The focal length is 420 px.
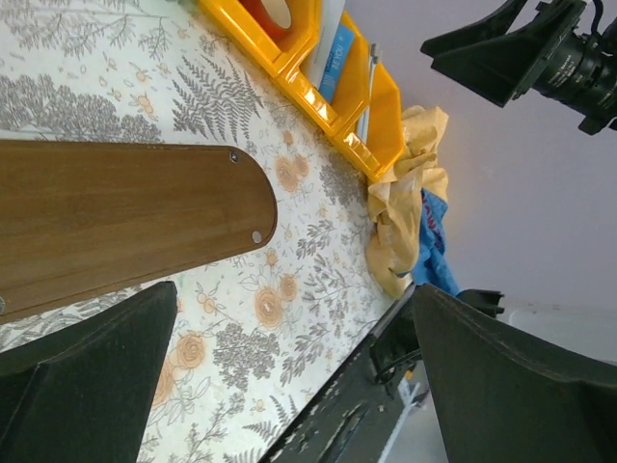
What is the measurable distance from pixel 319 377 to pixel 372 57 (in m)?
0.47

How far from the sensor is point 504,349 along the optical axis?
0.282 ft

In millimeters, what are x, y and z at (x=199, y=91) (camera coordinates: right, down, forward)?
(-110, -141, 414)

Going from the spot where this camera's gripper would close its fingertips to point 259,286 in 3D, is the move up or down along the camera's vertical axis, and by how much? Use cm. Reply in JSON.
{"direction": "down", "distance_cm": 3.5}

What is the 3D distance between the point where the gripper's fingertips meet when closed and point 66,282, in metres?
0.16

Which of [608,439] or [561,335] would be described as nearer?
[608,439]

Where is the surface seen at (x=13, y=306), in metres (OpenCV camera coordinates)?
(-0.154, 0.039, 0.211)

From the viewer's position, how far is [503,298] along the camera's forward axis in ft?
1.80

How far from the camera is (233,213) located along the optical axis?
14.51 inches

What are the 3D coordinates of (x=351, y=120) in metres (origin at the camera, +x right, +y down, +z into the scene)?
(0.059, -0.154, 0.576)

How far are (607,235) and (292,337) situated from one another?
64.3 cm

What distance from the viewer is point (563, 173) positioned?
754mm

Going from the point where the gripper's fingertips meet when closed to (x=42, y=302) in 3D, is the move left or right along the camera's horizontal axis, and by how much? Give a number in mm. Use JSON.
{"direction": "left", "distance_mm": 142}

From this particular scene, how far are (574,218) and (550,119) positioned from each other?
186 mm

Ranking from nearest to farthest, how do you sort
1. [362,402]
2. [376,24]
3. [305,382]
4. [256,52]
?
[305,382]
[256,52]
[362,402]
[376,24]

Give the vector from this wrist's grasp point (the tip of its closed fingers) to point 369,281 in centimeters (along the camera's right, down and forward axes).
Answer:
(9.4, 5.2, 46.0)

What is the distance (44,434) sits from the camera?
2.80 inches

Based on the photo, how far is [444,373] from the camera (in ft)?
0.38

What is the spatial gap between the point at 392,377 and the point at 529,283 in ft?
1.39

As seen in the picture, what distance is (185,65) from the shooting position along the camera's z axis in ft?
1.34

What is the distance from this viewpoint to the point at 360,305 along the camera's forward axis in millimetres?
566

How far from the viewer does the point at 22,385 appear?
2.57 inches

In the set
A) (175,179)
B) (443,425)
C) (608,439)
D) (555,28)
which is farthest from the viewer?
(555,28)

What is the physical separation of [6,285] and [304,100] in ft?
1.31

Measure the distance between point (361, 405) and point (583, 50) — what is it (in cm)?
43.4

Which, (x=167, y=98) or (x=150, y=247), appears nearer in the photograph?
(x=150, y=247)
